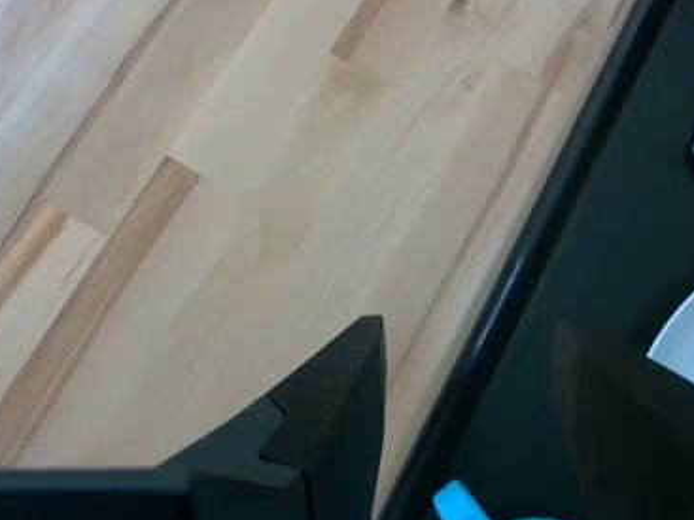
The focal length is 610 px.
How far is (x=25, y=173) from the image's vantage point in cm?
34.5

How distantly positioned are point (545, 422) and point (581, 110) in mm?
172

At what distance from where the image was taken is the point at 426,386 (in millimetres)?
319

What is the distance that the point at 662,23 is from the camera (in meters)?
0.341

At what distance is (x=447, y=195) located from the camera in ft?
1.092

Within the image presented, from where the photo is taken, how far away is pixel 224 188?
33.9 cm

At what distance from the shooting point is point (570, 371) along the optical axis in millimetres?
95

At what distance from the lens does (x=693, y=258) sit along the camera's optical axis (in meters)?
0.320

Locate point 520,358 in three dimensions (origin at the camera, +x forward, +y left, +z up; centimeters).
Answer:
(31.7, -9.2, -5.2)

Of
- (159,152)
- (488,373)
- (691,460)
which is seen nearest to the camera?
(691,460)

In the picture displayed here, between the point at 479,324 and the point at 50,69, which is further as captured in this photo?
the point at 50,69

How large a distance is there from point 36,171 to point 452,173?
0.224 meters

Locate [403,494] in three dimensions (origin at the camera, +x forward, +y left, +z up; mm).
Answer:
(304, -29, -115)

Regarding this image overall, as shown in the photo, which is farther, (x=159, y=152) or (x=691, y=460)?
(x=159, y=152)

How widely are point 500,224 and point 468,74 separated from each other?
0.089 meters

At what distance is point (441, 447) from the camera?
1.012ft

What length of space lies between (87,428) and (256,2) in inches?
9.70

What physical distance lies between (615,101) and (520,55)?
2.37 inches

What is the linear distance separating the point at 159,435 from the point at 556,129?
0.268 m

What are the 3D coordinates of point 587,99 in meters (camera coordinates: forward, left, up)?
(0.329, -0.135, 0.091)

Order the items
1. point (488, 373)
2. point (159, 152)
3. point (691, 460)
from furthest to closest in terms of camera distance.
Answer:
point (159, 152) → point (488, 373) → point (691, 460)

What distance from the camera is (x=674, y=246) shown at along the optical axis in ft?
1.055

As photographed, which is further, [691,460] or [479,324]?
[479,324]
